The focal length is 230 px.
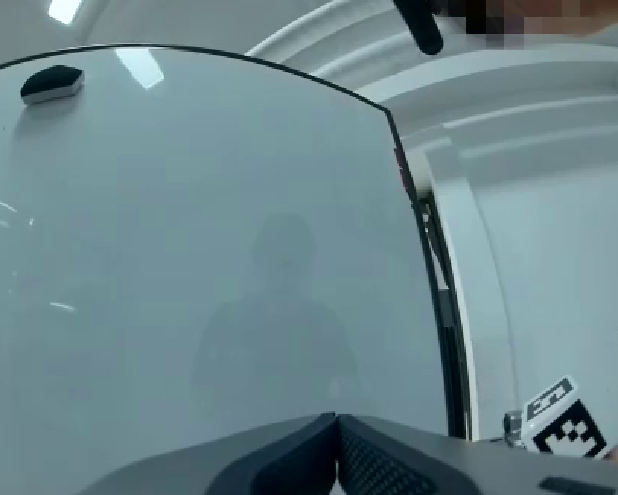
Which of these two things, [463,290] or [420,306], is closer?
[420,306]

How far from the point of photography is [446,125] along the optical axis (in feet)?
2.710

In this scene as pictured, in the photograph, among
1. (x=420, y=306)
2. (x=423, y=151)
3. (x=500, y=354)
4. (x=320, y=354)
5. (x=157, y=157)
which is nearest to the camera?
(x=320, y=354)

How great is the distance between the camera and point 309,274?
291 mm

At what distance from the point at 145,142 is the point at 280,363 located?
1.136 ft

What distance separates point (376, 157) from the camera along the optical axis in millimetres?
463

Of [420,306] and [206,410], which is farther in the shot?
[420,306]

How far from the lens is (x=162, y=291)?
0.725ft

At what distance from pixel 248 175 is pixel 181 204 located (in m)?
0.098

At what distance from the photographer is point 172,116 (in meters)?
0.325

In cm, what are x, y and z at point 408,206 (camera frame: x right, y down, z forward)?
(19.4, -8.7, 43.6)

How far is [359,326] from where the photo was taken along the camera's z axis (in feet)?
0.933

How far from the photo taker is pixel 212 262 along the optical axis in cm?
25.4

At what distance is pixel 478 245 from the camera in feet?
1.909

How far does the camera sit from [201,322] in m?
0.222

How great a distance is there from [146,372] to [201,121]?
1.150ft

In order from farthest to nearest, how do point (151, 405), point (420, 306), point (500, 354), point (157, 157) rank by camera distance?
point (500, 354)
point (420, 306)
point (157, 157)
point (151, 405)

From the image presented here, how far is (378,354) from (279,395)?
14.4 centimetres

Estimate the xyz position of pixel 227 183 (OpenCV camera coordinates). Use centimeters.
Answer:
(-10.8, -8.7, 30.7)

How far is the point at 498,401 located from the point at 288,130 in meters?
0.797

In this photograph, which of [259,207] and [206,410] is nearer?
[206,410]

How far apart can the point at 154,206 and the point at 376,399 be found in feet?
1.209

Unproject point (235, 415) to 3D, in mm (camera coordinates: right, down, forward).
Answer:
(-80, 165, 190)
